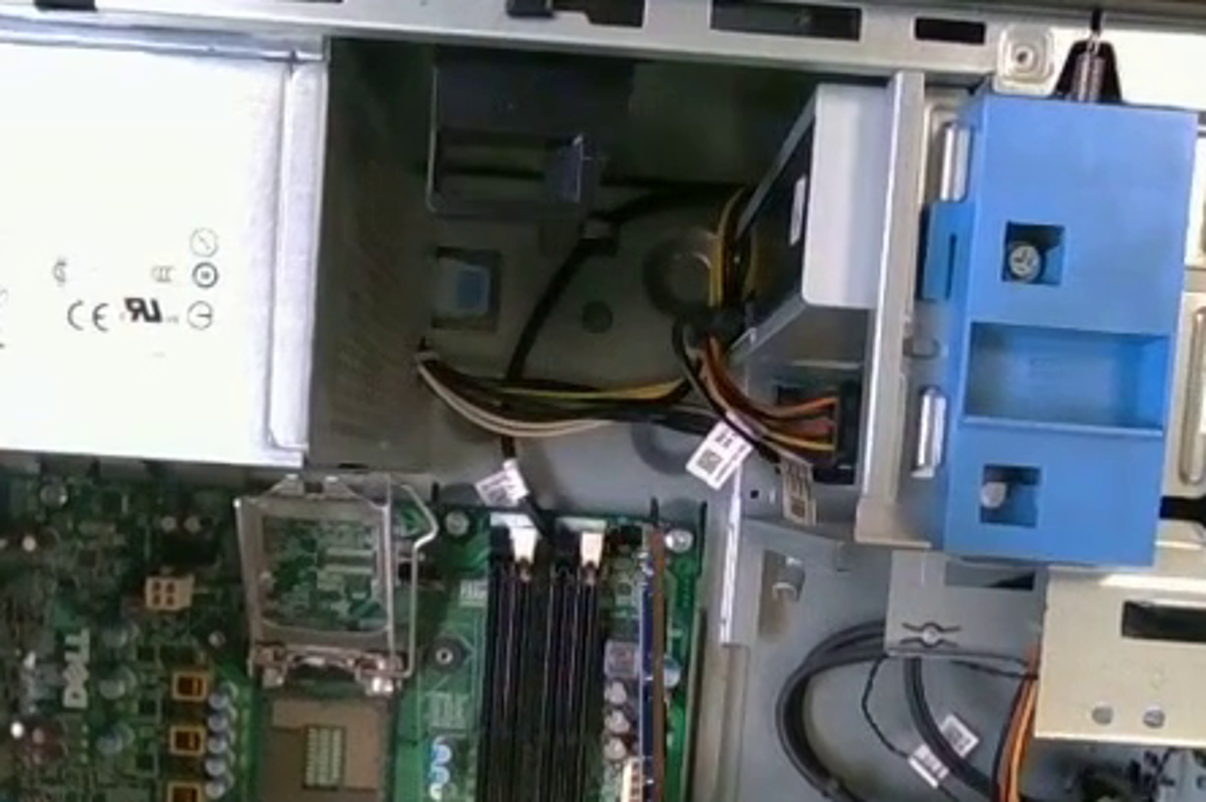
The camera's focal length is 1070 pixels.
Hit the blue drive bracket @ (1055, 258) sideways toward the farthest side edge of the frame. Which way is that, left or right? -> left
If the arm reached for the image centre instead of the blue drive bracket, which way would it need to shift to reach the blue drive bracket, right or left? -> right
